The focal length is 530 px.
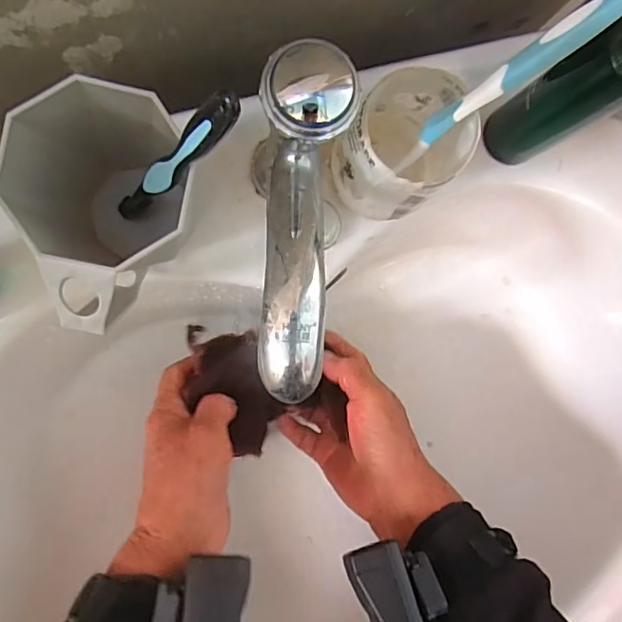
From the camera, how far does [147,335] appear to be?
1.519 feet

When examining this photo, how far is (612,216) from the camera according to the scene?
1.245 feet

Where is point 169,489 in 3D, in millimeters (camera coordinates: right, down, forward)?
(-87, 110, 326)

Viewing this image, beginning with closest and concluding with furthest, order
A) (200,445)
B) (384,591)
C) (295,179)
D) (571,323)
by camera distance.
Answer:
(295,179), (384,591), (200,445), (571,323)

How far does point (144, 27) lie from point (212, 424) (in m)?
0.269

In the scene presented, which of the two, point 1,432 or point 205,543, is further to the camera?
point 1,432

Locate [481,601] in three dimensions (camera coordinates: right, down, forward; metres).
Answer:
(0.098, 0.167, 0.305)

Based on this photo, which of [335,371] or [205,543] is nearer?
[205,543]

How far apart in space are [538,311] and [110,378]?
15.01 inches

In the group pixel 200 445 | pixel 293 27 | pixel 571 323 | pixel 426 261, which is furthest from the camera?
pixel 426 261

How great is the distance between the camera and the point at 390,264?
507mm

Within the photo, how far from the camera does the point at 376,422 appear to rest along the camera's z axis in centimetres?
37.5

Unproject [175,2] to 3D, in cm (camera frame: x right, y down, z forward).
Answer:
(-8.6, -19.5, 33.6)

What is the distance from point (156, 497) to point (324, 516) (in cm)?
19.6

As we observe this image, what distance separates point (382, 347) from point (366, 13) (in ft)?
0.944

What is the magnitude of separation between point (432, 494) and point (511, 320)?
8.21 inches

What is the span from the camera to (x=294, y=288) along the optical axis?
0.251 m

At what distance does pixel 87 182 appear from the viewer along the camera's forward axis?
309mm

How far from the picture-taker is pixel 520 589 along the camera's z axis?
1.004ft

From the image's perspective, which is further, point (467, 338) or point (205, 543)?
point (467, 338)

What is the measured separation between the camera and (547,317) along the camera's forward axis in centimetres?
47.1

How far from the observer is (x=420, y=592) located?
31.0 cm

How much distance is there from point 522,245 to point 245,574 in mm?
338
